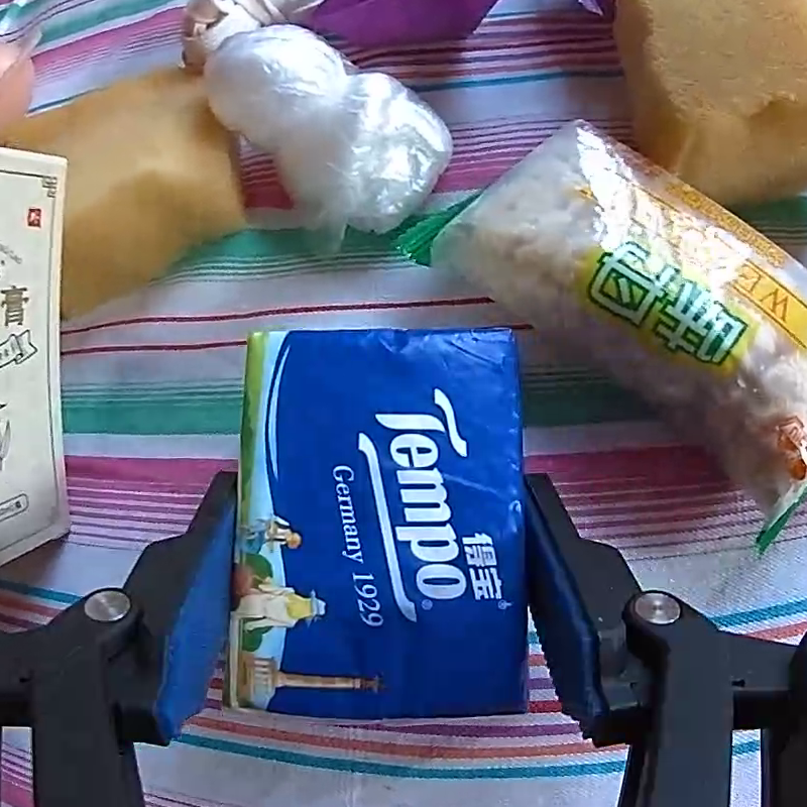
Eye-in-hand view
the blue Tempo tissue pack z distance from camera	10.5cm
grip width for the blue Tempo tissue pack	4.9cm
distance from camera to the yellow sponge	11.4cm
